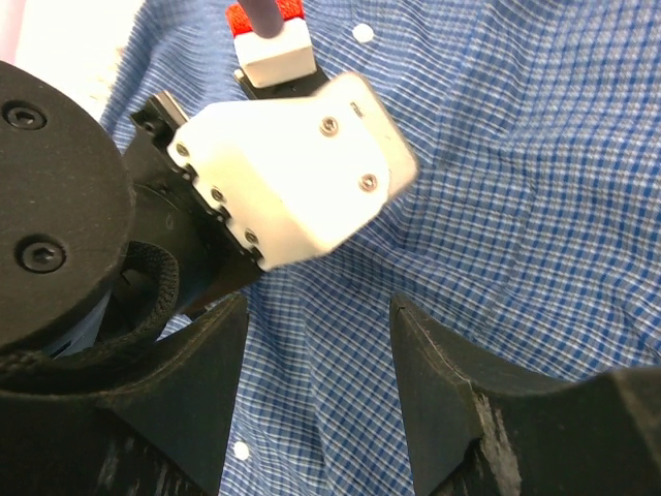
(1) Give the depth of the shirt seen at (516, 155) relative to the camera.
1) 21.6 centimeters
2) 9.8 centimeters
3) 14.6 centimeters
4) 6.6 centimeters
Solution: 1
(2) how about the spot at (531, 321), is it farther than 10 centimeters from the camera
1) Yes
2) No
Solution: 1
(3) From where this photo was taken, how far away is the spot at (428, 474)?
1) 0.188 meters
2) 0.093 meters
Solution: 2
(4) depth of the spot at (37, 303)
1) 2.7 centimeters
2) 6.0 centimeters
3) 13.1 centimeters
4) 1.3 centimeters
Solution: 2
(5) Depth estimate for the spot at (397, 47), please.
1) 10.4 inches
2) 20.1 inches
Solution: 1
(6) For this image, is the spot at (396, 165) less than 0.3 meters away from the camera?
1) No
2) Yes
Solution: 2
